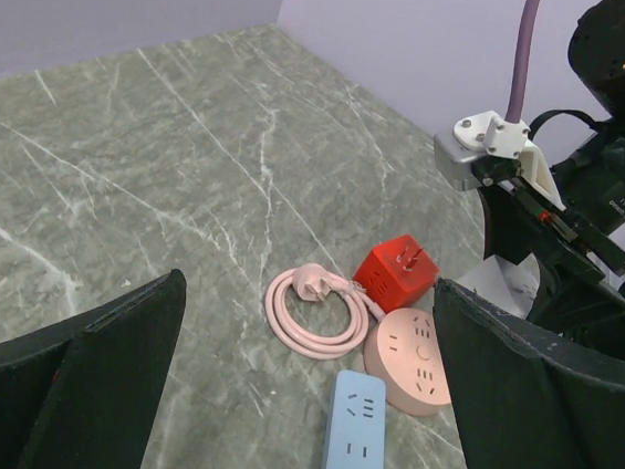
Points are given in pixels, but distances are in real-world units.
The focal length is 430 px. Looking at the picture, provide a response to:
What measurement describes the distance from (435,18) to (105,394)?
0.783 m

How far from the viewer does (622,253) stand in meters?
0.277

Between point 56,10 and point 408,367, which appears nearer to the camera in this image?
point 408,367

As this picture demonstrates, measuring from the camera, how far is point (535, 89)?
69.3cm

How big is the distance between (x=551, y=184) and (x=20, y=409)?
274 mm

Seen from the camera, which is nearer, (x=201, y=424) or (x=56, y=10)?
(x=201, y=424)

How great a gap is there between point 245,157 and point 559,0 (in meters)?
0.520

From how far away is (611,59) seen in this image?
21.3cm

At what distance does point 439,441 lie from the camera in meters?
0.389

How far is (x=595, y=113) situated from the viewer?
2.176 ft

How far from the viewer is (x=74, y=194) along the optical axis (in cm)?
41.8

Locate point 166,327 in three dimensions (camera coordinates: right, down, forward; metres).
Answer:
(-0.045, 0.029, 0.135)

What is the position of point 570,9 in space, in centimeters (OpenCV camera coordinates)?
(38.0, -33.2, 62.1)

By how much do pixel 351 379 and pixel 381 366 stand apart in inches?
1.52

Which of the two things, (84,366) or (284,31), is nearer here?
(84,366)

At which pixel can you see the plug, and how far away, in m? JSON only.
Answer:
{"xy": [396, 274], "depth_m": 0.425}

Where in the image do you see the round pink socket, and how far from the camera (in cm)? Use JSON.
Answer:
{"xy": [420, 347], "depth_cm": 41.3}

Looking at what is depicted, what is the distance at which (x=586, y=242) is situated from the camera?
0.863 ft

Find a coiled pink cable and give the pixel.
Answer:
[315,309]

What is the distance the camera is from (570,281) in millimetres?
270
